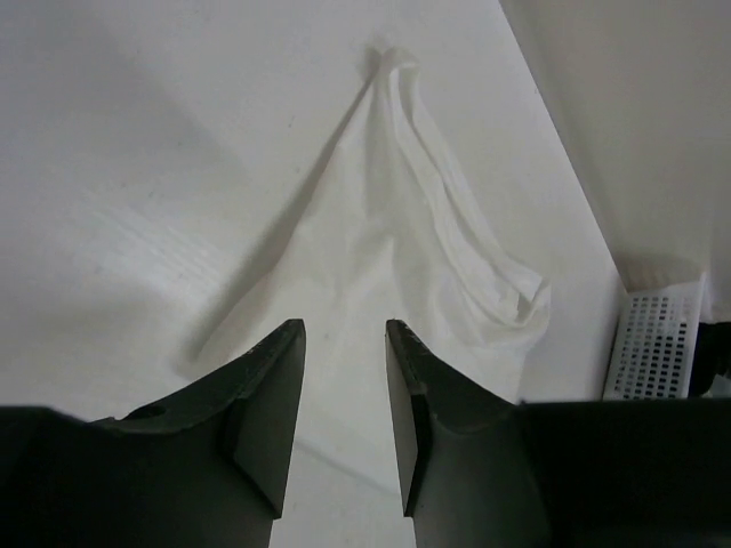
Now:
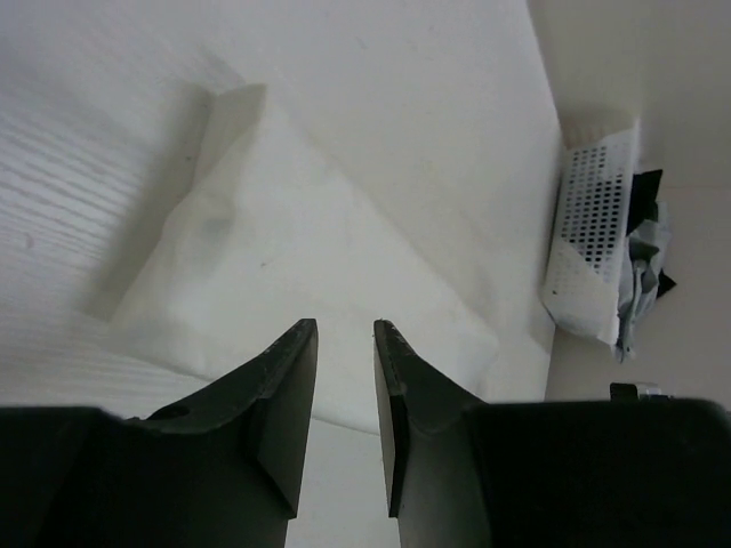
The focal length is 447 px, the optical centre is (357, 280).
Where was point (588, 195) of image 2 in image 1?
[646, 348]
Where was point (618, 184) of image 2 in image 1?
[680, 342]
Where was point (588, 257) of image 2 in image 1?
hidden
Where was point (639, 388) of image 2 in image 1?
out of view
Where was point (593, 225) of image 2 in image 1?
[650, 383]
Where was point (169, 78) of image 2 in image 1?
[149, 356]
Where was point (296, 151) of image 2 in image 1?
hidden
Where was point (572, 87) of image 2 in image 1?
[630, 235]
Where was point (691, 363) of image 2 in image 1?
out of view
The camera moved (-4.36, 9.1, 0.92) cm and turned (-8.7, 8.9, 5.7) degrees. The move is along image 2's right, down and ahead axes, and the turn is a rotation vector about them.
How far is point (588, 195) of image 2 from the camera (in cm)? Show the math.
In image 1: (646, 348)
Lens distortion: small
Corrected for the turn = (646, 348) rotated by (8.7, -8.9, -5.7) degrees = (556, 254)
Parallax in y = 254 − 195 = 59 px
Pixels from centre = 254 − 280 = -26 px
Depth = (focal length × move down − pixels from centre × move ahead) / parallax = (447 × 9.1 − (-26) × 0.92) / 59 = (4067.7 − (-23.92)) / 59 = 4091.62 / 59 = 69.3 cm
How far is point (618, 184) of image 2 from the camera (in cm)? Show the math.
In image 1: (680, 342)
Lens distortion: small
Corrected for the turn = (680, 342) rotated by (8.7, -8.9, -5.7) degrees = (584, 245)
Parallax in y = 245 − 184 = 61 px
Pixels from centre = 245 − 280 = -35 px
Depth = (focal length × move down − pixels from centre × move ahead) / parallax = (447 × 9.1 − (-35) × 0.92) / 61 = (4067.7 − (-32.2)) / 61 = 4099.9 / 61 = 67.2 cm
